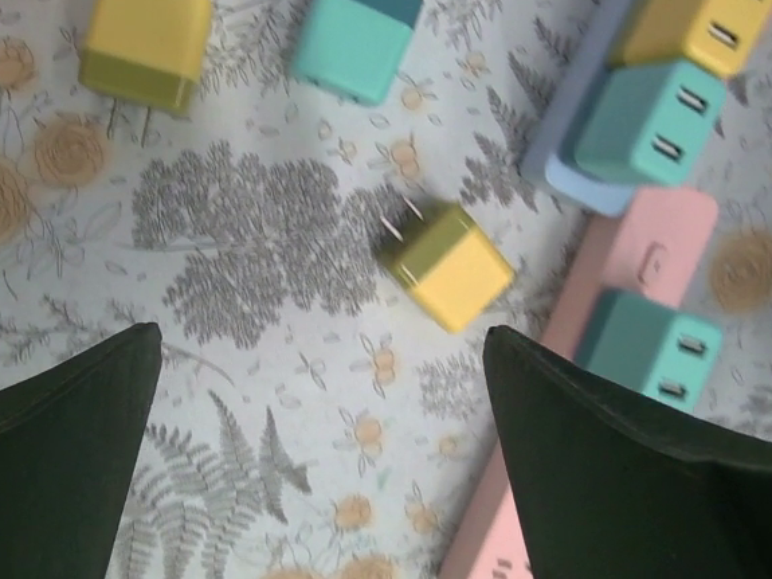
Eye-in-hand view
Operator: Gripper fingertips to the teal plug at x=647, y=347, straight line: more than 2 inches? Write 1 for yes and 0 for no.
Robot: 1
Operator: If only the yellow cube charger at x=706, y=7 can move, must it move right to line up with the gripper? Write 1 for yes and 0 for no.
Robot: 0
Operator: Relative to the photo, should the teal plug be pushed down or up so it arrives at the yellow cube charger?
Robot: up
